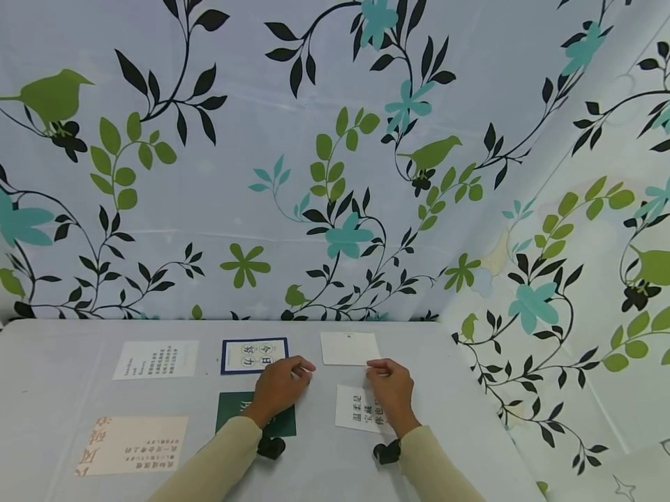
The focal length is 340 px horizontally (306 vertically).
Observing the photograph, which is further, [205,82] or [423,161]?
[423,161]

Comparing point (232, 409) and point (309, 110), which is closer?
point (309, 110)

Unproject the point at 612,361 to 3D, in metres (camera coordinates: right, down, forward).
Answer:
(0.422, 0.187, 0.519)

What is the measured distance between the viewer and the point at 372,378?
68.2cm

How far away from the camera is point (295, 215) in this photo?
2.085ft

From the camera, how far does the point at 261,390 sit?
589mm

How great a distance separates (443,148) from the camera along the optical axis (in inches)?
23.89

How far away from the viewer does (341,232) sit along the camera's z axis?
69.4cm

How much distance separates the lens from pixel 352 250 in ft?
2.407

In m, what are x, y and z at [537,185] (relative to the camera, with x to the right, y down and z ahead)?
(0.407, -0.147, 0.683)

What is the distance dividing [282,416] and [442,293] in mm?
537

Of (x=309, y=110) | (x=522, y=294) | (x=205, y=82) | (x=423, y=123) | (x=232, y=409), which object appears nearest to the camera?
(x=205, y=82)

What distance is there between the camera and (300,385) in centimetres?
61.2

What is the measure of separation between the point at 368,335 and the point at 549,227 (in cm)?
48.0

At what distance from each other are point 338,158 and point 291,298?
1.268 ft

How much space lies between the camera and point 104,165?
504mm

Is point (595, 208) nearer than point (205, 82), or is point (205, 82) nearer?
point (205, 82)

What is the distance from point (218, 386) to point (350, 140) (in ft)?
1.855

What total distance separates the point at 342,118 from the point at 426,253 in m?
0.403

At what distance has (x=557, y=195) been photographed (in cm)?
63.8

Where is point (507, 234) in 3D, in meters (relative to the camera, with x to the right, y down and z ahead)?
(0.379, -0.039, 0.747)

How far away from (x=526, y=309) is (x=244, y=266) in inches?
23.07

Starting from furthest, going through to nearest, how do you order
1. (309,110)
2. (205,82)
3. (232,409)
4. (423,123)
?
(232,409) → (423,123) → (309,110) → (205,82)
